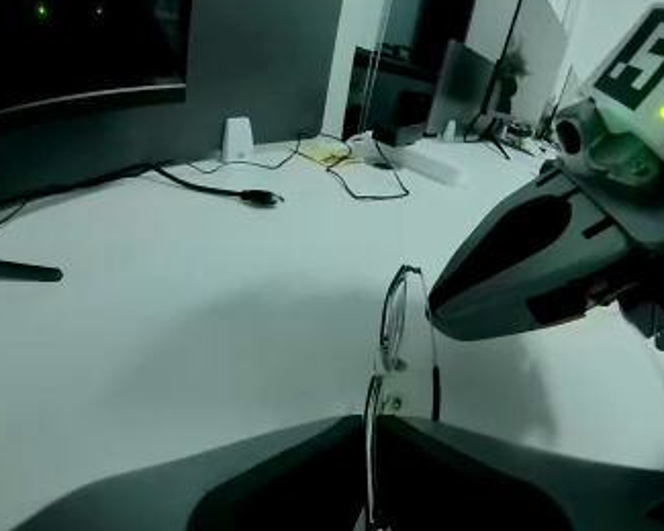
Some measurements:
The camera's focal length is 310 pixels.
nearest pick (pixel (415, 354), pixel (193, 452)): Pixel (193, 452).
distant one of pixel (289, 252), pixel (268, 17): Pixel (268, 17).
camera range to pixel (448, 197): 0.432 meters.
real distance pixel (268, 17) to pixel (601, 393): 0.528 meters.
distance from camera to pixel (289, 248): 0.270 meters.
